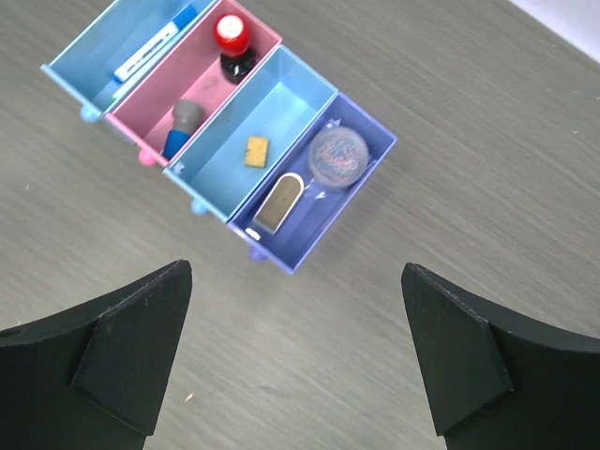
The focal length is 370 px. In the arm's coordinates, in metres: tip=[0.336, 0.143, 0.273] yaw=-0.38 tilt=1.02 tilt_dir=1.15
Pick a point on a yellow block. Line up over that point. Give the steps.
Yellow block: at (257, 144)
Spot straight below the gripper: (280, 274)
Gap right in the image ≈ -0.028 m
Gap up in the image ≈ 0.138 m
Image right, in the arm's axes = (cos(yaw), sin(yaw)) = (cos(-0.38), sin(-0.38)) = (0.929, -0.371)
Image up, in the arm's axes = (-sin(yaw), cos(yaw)) = (0.371, 0.929)
Move = gap right × image right + gap up × image up = -0.028 × (0.929, -0.371) + 0.138 × (0.371, 0.929) = (0.025, 0.139) m
Target = tip + move = (0.336, 0.143) + (0.025, 0.139) = (0.361, 0.282) m
Distance to move = √(0.025² + 0.139²) = 0.141 m
Lined up already (within 0.02 m)? 0.141 ≥ 0.02, so no
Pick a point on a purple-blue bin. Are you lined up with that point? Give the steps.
Purple-blue bin: at (313, 215)
Spot straight below the gripper: (280, 274)
Gap right in the image ≈ 0.035 m
Gap up in the image ≈ 0.066 m
Image right, in the arm's axes = (cos(yaw), sin(yaw)) = (cos(-0.38), sin(-0.38)) = (0.929, -0.371)
Image up, in the arm's axes = (-sin(yaw), cos(yaw)) = (0.371, 0.929)
Move = gap right × image right + gap up × image up = 0.035 × (0.929, -0.371) + 0.066 × (0.371, 0.929) = (0.057, 0.048) m
Target = tip + move = (0.336, 0.143) + (0.057, 0.048) = (0.393, 0.191) m
Distance to move = √(0.057² + 0.048²) = 0.075 m
Lined up (within 0.02 m)? 0.075 ≥ 0.02, so no
